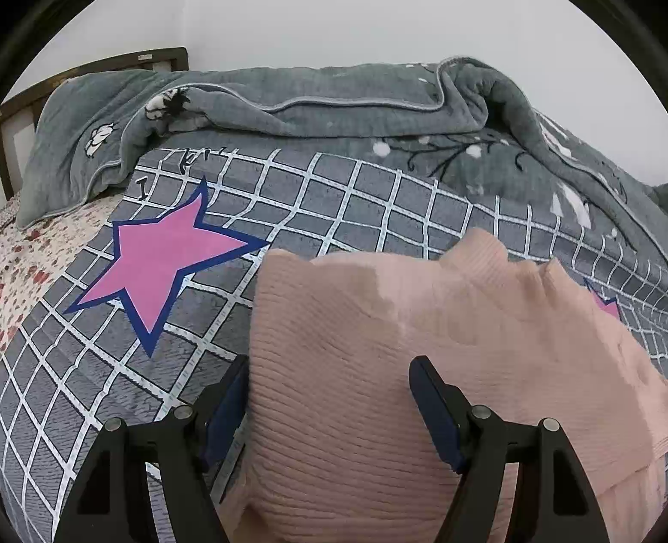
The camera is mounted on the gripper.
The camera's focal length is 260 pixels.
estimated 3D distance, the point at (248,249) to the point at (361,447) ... 15.9 centimeters
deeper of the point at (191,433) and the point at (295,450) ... the point at (295,450)
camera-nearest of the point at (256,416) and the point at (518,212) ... the point at (256,416)
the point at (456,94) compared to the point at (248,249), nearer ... the point at (248,249)
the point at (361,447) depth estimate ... 8.7 centimeters
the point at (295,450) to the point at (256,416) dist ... 2.0 centimeters
